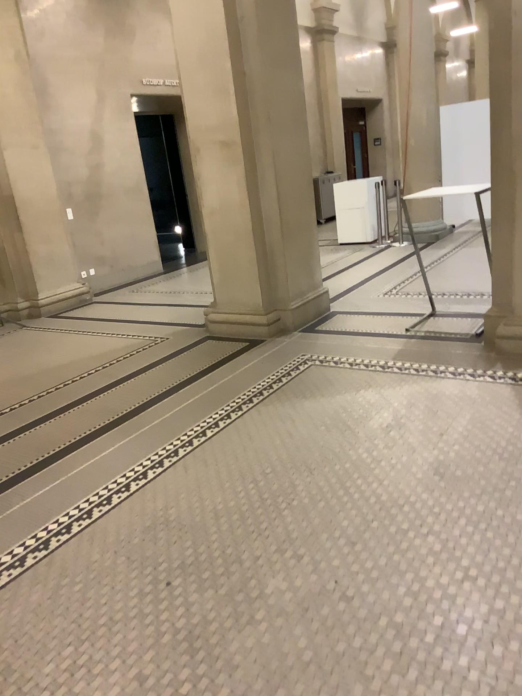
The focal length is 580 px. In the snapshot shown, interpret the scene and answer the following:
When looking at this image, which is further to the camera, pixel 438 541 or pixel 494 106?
pixel 494 106

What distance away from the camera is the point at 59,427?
385cm

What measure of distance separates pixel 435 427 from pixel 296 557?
1.27 metres

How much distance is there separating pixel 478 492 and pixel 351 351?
2076mm

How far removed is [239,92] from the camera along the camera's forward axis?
15.6 ft

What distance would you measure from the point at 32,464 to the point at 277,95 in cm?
344

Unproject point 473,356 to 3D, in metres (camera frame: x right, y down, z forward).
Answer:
(1.52, 0.11, 4.11)

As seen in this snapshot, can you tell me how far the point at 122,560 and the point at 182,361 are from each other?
2.50 m

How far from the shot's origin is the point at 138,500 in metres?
2.85

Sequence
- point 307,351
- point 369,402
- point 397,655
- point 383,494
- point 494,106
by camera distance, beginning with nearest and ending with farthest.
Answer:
point 397,655 < point 383,494 < point 369,402 < point 494,106 < point 307,351

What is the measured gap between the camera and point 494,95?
3869mm

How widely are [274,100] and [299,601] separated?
4.00 metres

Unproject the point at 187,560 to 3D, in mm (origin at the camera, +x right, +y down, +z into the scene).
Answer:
(-296, 900, 2367)

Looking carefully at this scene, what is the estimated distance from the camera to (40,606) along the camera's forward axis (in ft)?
7.23

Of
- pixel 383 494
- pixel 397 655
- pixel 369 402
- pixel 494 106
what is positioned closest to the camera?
pixel 397 655

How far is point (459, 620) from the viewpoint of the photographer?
189cm

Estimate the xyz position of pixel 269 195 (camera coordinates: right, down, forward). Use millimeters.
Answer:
(80, -1240, 4953)

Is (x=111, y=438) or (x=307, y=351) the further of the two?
(x=307, y=351)

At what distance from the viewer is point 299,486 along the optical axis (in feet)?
9.15

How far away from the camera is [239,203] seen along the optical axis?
16.4 feet

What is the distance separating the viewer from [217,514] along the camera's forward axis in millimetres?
2656

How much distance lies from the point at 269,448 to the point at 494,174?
259cm

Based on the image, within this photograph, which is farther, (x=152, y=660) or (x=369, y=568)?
(x=369, y=568)
